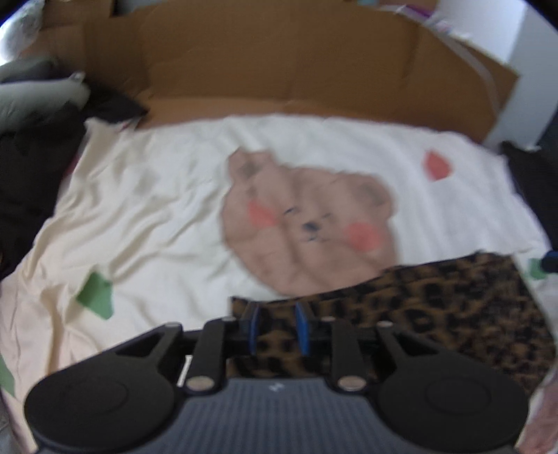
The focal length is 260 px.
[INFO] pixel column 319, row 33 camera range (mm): 329
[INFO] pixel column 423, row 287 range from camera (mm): 191
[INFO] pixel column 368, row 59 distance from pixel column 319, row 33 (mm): 102
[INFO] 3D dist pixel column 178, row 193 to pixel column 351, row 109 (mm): 373
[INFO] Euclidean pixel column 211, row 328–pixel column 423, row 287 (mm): 179
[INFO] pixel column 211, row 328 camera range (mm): 90
